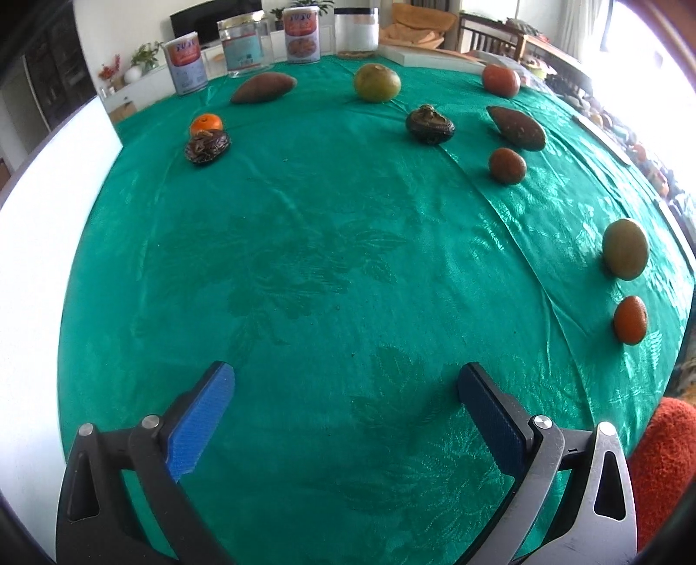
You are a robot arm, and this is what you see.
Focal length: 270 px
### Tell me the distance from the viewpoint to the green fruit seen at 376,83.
0.219 m

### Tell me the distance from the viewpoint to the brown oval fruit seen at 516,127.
0.193 m

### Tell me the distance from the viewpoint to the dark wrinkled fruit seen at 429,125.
0.184 m

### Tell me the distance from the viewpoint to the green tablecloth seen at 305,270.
0.138 m

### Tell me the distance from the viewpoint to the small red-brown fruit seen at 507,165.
0.163 m

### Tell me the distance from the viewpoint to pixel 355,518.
0.080 m

